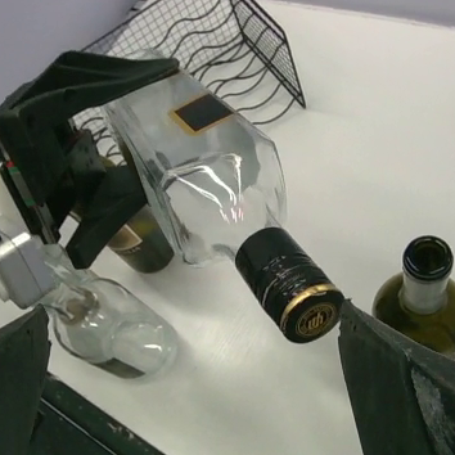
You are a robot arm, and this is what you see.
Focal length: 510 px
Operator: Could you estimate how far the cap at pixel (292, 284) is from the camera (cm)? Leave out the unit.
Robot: 19.6
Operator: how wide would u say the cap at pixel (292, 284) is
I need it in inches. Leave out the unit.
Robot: 1.1
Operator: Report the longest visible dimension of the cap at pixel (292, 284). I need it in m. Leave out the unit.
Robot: 0.052
